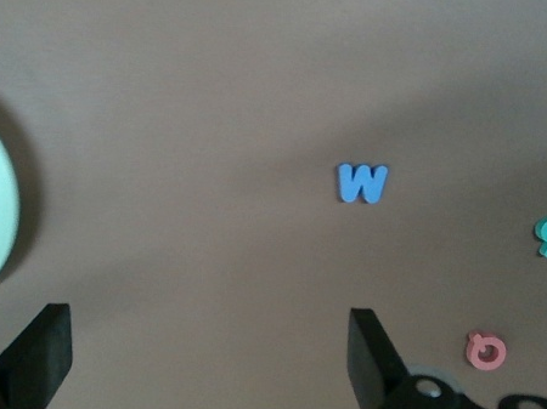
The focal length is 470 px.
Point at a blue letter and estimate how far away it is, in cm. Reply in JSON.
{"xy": [367, 181], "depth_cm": 38.2}
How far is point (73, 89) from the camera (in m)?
0.367
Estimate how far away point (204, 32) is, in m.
0.364
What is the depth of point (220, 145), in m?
0.379
